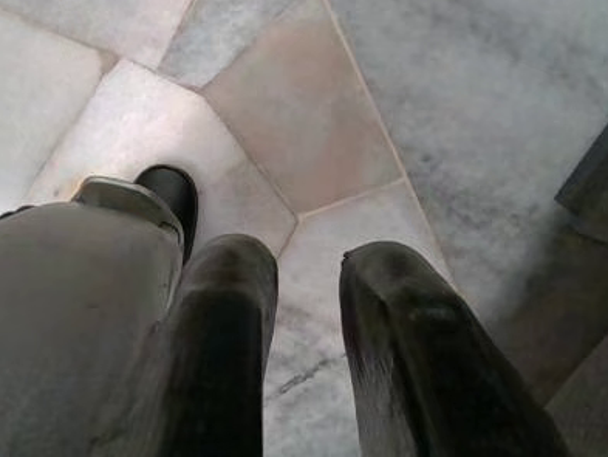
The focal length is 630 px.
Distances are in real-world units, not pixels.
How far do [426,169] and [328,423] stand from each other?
290 mm

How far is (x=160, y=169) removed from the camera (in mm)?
601

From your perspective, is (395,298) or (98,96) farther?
(98,96)

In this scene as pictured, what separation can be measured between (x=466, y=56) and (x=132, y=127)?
33.7 centimetres

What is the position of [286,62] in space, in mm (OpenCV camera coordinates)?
(-18, -162, 607)

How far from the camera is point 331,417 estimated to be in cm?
68.0

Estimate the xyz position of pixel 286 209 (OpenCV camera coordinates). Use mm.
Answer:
(-19, -19, 634)

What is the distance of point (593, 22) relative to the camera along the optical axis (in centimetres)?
64.4

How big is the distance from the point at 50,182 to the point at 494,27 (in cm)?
46.3

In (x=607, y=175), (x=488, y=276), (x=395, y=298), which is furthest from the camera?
(x=488, y=276)

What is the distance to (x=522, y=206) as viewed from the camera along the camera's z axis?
66.8 cm

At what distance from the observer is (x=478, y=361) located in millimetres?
66

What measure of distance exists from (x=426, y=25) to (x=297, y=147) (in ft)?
0.566

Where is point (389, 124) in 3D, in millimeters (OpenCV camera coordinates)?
(83, -104, 632)

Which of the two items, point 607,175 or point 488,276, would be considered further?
point 488,276

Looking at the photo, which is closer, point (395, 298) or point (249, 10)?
point (395, 298)

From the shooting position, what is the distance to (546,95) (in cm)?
65.0

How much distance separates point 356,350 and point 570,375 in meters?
0.421

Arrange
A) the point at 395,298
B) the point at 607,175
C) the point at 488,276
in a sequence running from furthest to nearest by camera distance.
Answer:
1. the point at 488,276
2. the point at 607,175
3. the point at 395,298

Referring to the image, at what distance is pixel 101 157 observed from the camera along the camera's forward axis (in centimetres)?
59.8

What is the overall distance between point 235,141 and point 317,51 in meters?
0.118

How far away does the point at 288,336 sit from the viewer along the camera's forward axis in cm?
66.0

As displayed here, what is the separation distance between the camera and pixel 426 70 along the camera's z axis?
2.056 feet
